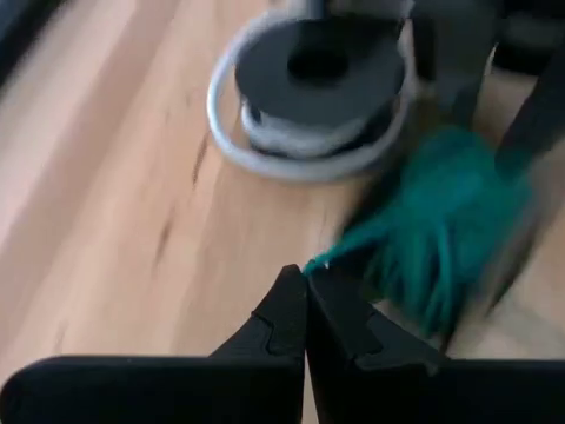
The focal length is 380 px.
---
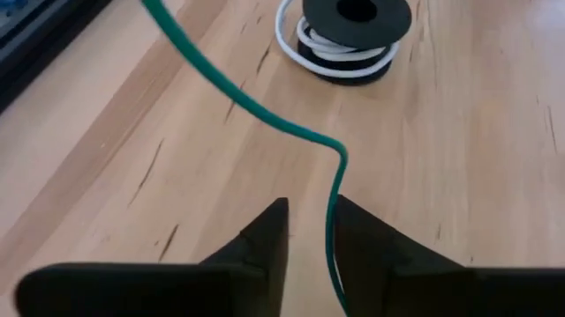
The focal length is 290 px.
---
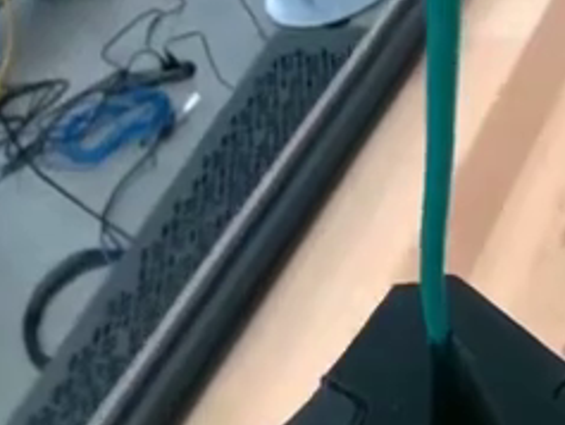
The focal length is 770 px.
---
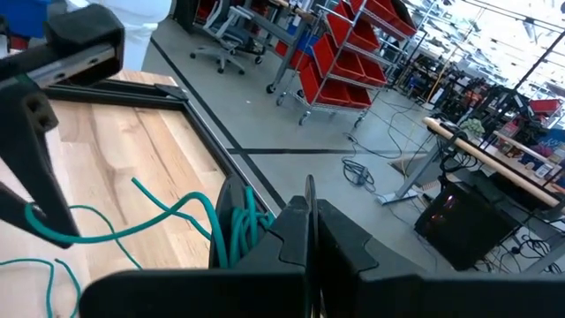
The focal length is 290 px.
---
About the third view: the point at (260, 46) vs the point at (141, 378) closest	The point at (141, 378).
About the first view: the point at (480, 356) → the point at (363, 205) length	6.7cm.
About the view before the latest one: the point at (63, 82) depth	222.9cm.
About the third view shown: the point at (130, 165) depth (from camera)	181.4cm.
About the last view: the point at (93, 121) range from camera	48.5cm.
